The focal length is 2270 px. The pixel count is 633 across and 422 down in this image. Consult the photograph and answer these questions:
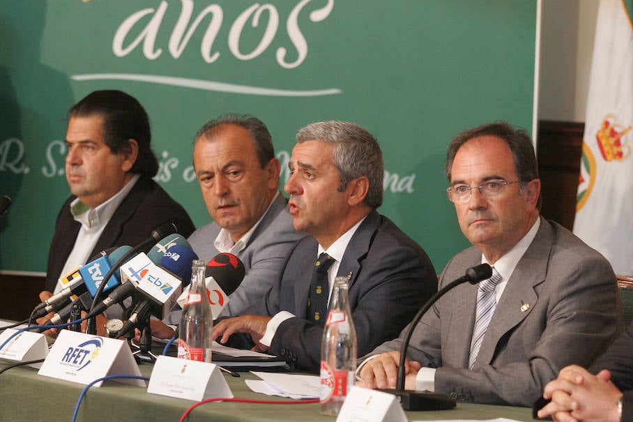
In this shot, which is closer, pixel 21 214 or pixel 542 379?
pixel 542 379

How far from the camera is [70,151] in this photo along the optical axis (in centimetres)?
794

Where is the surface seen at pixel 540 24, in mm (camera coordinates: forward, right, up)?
(8228, 811, 674)

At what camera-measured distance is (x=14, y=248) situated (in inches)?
381

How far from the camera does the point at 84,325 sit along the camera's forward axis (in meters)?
5.87

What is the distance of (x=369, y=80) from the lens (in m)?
8.59

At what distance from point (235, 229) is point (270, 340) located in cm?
157

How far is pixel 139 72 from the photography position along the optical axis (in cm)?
932

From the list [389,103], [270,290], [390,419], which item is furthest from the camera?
[389,103]

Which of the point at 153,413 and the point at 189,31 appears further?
the point at 189,31

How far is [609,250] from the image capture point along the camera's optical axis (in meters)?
8.08

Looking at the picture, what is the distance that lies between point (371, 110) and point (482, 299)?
127 inches

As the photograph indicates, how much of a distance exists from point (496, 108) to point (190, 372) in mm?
4098

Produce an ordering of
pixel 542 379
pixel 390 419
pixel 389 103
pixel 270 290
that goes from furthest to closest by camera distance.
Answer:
1. pixel 389 103
2. pixel 270 290
3. pixel 542 379
4. pixel 390 419

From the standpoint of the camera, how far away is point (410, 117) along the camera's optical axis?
334 inches

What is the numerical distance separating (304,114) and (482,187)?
3.49 m

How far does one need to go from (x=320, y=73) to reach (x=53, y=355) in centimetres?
414

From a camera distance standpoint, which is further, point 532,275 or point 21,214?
point 21,214

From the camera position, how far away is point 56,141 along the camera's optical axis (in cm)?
963

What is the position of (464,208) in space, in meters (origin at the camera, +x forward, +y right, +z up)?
(5.38, 0.35, 0.00)

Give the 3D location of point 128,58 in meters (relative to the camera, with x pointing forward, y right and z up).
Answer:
(9.36, -0.77, 0.63)

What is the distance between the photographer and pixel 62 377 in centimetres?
464

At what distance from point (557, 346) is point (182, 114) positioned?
4.51 m
